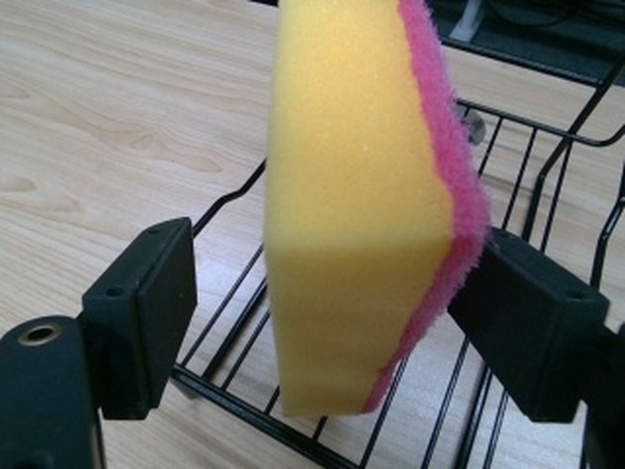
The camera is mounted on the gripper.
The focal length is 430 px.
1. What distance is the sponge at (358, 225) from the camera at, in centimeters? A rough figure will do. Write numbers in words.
six centimetres
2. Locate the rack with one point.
(549, 167)
